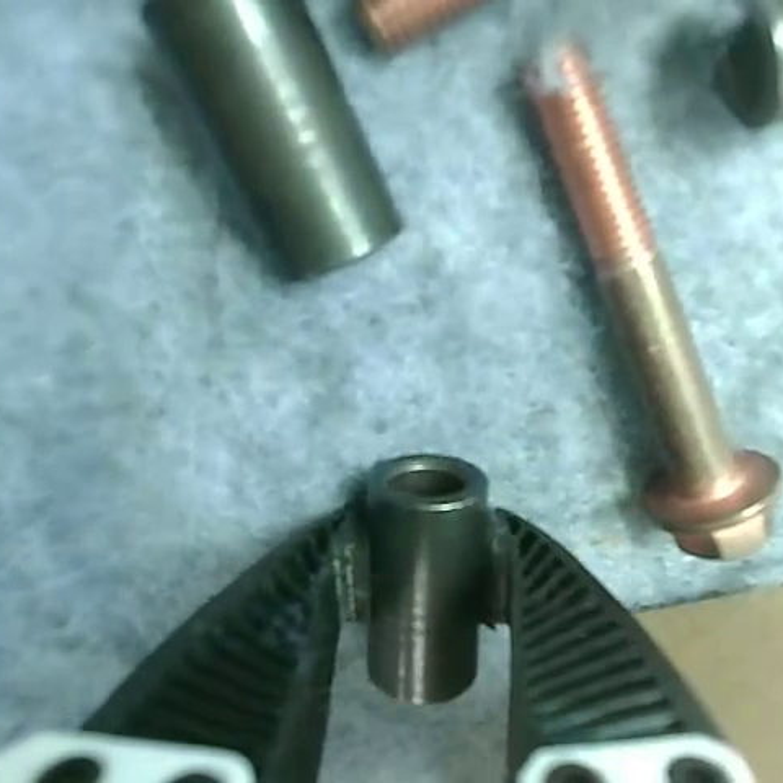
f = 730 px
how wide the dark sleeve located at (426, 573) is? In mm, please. Somewhere near 18 mm.
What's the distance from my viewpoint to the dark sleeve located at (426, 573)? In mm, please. That's 102 mm.
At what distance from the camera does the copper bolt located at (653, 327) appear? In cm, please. Approximately 9.8 cm.
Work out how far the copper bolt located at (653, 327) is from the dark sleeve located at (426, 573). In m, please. About 0.045 m apart.
